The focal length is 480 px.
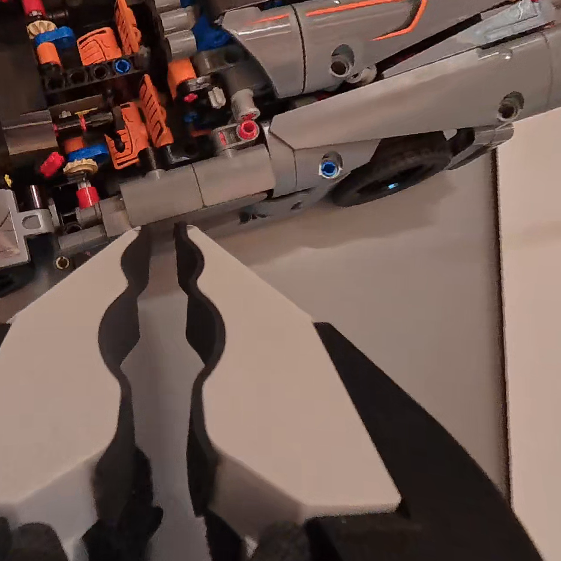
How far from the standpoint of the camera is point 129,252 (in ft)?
0.368

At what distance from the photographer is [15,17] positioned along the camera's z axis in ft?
0.478

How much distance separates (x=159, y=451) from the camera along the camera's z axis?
0.181 m

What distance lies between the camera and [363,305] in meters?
0.214

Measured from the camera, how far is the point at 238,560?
18.3 cm

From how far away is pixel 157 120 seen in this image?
16.2cm

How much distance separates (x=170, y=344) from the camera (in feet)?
0.619

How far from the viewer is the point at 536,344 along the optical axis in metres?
0.227

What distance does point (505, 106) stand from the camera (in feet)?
0.590

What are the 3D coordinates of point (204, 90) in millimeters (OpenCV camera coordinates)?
(-25, -60, 150)

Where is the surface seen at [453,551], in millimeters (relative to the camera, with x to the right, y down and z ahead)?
(19, 33, 66)

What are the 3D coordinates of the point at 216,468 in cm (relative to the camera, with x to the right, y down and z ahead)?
(-1.0, 2.7, 7.0)
